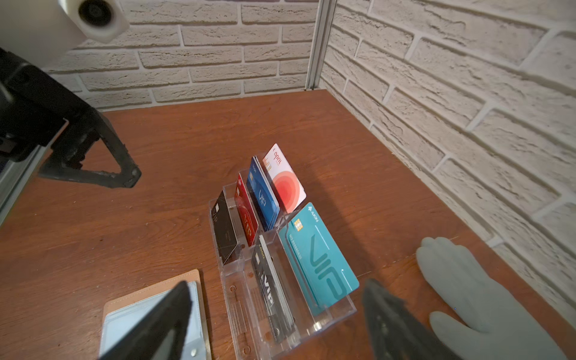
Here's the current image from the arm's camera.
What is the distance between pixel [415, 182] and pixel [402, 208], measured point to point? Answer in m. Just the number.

0.084

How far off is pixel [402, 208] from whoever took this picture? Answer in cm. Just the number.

36.8

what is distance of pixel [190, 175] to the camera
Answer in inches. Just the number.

15.1

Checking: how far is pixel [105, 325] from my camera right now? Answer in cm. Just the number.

21.8

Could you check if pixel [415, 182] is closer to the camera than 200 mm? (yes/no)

No

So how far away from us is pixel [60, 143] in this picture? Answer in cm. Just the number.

17.2

